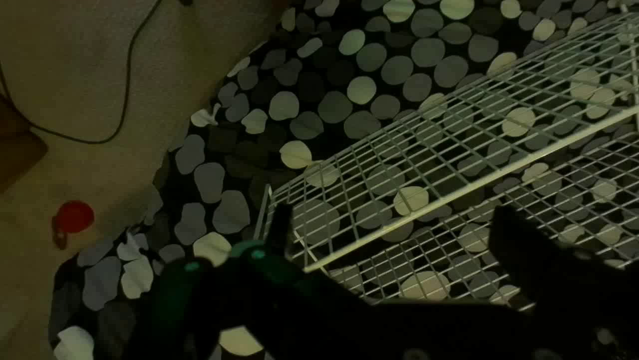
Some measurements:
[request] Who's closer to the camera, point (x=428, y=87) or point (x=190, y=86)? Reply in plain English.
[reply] Closer: point (x=428, y=87)
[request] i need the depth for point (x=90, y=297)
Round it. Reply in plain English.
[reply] Its depth is about 29 inches.
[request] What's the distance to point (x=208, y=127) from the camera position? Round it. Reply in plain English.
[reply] Roughly 27 inches from the viewpoint.
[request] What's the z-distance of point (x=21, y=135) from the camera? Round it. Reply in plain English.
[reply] I'd estimate 49 inches.
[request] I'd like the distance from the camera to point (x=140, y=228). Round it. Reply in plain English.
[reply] The camera is 31 inches from point (x=140, y=228).
